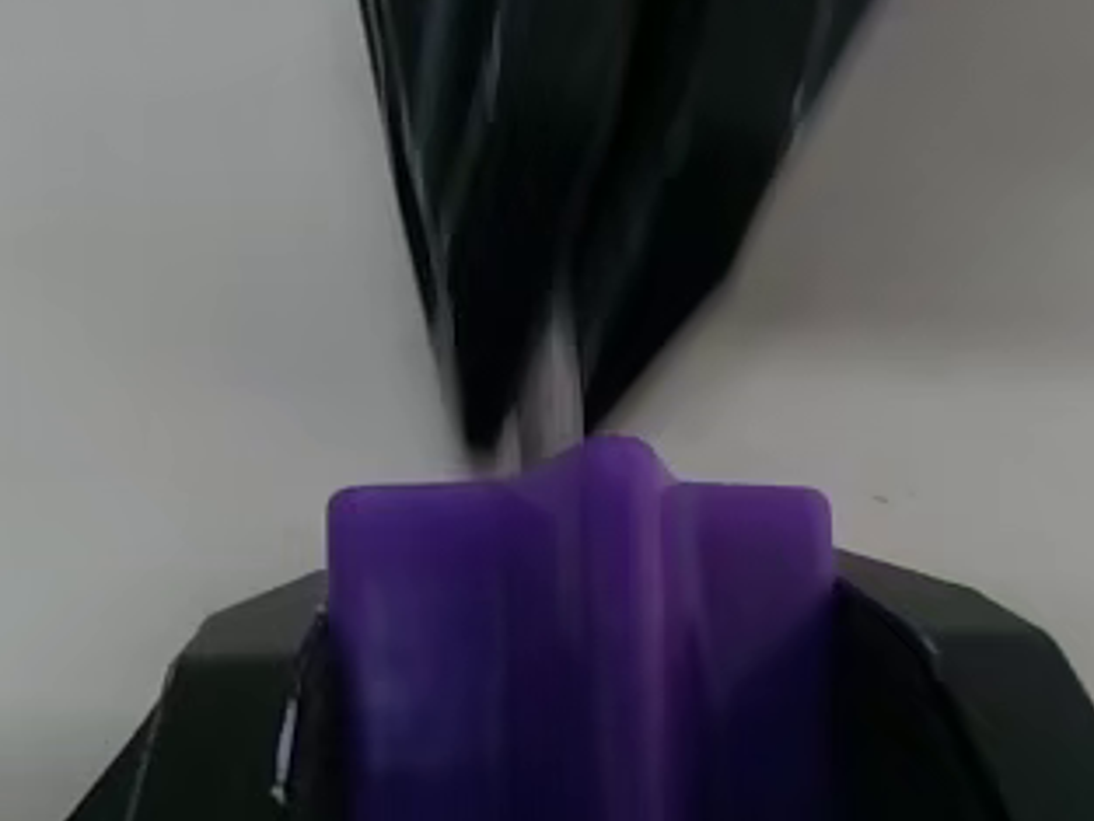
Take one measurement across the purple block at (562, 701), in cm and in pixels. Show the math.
Real span ≈ 2.9 cm
Edges: (346, 707), (825, 695)
Span in the image = √((825 - 346)² + (707 - 695)²) = 479 px
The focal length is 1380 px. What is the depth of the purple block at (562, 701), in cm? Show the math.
Distance from the camera = focal length × real span / span in the image = 1380 × 2.9 / 479 = 8.4 cm
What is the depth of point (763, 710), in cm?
8.2
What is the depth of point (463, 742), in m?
0.082
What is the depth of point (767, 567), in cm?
8.4
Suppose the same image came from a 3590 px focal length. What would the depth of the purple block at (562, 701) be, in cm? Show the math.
Distance from the camera = focal length × real span / span in the image = 3590 × 2.9 / 479 = 21.7 cm
